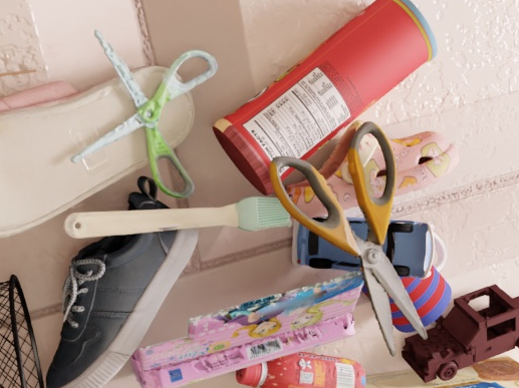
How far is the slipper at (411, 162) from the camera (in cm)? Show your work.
Opposite edges: (293, 202), (452, 143)
Actual span parallel to the image plane ≈ 17.1 cm
Span in pixels = √((452 - 293)² + (202 - 143)²) = 170 px
Focal length ≈ 920 px
Depth = focal length × actual span / span in pixels = 920 × 17.1 / 170 = 92.5 cm
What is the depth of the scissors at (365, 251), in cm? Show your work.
Opposite edges: (348, 142), (427, 337)
Actual span parallel to the image plane ≈ 19.7 cm
Span in pixels = √((427 - 348)² + (337 - 142)²) = 210 px
Depth = focal length × actual span / span in pixels = 920 × 19.7 / 210 = 86.3 cm
